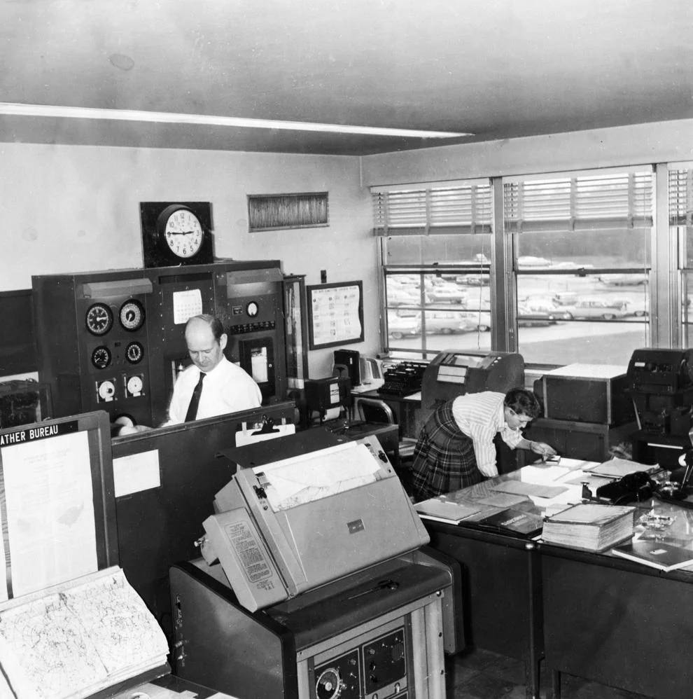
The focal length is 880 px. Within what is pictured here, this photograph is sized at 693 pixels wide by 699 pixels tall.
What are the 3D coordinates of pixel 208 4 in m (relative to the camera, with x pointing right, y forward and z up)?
(-0.37, 2.36, 0.93)

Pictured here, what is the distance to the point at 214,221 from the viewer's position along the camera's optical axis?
672 cm

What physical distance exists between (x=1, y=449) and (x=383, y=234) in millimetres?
6007

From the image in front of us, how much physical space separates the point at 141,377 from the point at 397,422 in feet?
7.30

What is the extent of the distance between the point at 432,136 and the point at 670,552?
3.74m

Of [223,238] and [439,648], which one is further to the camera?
[223,238]

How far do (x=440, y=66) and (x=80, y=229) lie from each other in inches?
126

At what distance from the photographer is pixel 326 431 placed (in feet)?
10.2

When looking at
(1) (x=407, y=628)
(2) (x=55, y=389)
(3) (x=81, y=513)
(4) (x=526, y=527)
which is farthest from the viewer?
(2) (x=55, y=389)

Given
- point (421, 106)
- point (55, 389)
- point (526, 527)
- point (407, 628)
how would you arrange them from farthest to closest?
point (55, 389) → point (421, 106) → point (526, 527) → point (407, 628)

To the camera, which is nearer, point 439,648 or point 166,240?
point 439,648

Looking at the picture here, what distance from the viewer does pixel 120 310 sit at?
217 inches

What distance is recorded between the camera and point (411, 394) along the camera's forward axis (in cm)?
699

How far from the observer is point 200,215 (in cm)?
650

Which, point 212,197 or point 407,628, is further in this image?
point 212,197

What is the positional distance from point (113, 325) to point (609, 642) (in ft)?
11.3

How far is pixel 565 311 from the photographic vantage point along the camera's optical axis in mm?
15680

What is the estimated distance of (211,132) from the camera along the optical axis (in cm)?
539

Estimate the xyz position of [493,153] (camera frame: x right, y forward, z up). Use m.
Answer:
(1.17, 6.98, 1.56)

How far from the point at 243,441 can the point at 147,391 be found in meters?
2.68

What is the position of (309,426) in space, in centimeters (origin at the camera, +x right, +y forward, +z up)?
(-28, 662, -58)

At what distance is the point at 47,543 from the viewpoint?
234 cm

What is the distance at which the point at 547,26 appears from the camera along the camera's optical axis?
2.78m
